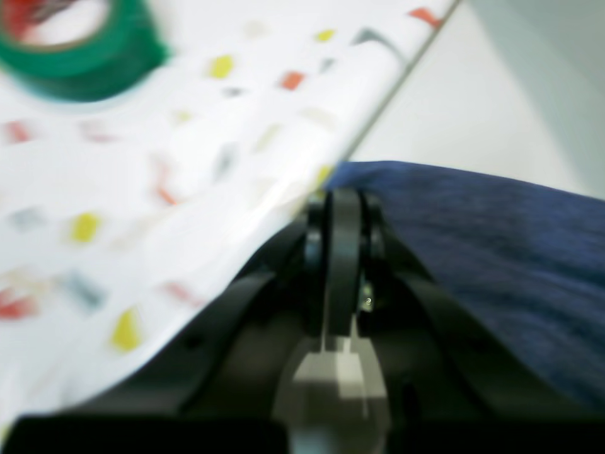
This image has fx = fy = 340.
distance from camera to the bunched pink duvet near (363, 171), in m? no bunched pink duvet in this image
